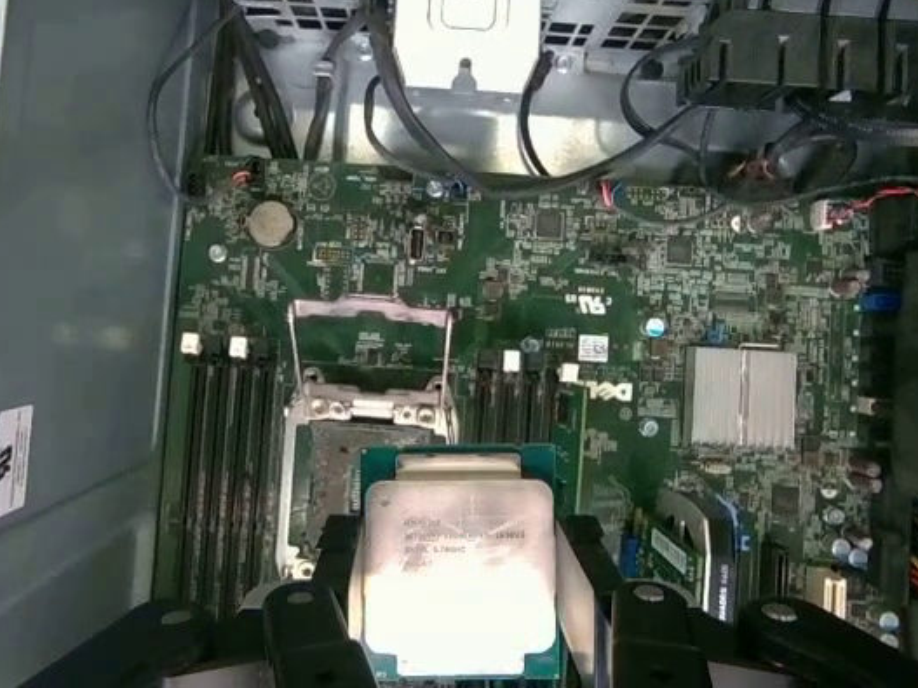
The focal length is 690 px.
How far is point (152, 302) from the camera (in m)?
0.29
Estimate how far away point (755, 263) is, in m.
0.30
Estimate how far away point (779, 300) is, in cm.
30.1
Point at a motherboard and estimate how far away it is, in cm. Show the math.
Position in the image: (366, 305)
Endpoints: (169, 382), (863, 413)
Span in pixels = √((863 - 169)² + (413 - 382)²) = 695 px
Actual span ≈ 30.5 cm
Distance = focal length · actual span / span in pixels = 690 · 30.5 / 695 = 30.3 cm
